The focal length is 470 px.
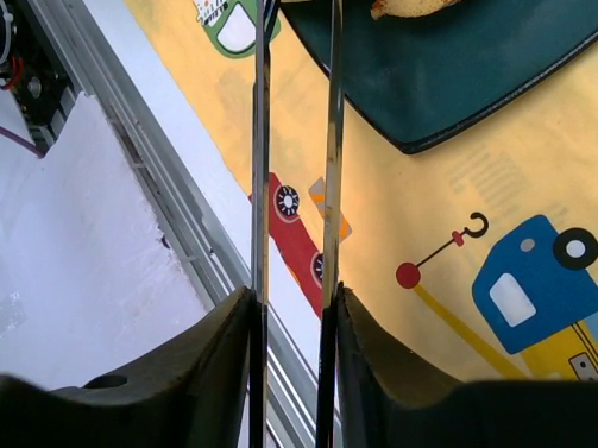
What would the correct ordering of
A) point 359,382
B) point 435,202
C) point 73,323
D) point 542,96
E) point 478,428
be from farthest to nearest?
point 73,323, point 435,202, point 542,96, point 359,382, point 478,428

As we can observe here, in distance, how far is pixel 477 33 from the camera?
20.3cm

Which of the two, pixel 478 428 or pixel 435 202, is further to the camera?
pixel 435 202

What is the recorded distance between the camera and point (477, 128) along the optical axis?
219 mm

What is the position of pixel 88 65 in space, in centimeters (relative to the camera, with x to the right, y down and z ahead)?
(-18.5, -13.9, 42.0)

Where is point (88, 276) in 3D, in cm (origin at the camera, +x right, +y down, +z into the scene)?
(-20.7, 5.2, 46.0)

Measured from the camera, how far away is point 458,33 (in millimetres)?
208

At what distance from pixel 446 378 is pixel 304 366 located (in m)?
0.235

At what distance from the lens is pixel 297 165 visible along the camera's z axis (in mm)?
288

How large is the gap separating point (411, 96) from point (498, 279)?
0.318ft

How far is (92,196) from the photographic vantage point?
0.438 meters

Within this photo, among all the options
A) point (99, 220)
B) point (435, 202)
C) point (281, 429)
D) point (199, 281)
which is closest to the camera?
point (435, 202)

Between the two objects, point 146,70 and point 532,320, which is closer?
point 532,320

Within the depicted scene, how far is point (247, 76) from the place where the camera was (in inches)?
12.03

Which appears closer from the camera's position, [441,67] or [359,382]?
[359,382]

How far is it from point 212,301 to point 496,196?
22.2cm

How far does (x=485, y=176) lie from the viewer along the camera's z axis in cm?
21.9

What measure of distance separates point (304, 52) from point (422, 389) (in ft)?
0.793

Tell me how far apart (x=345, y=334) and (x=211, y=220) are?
0.249 meters

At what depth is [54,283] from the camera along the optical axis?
507mm

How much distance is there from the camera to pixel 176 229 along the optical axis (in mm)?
369

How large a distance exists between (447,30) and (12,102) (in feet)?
1.627

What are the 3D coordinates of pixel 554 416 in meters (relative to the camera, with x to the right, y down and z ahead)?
(0.018, 0.013, 0.031)
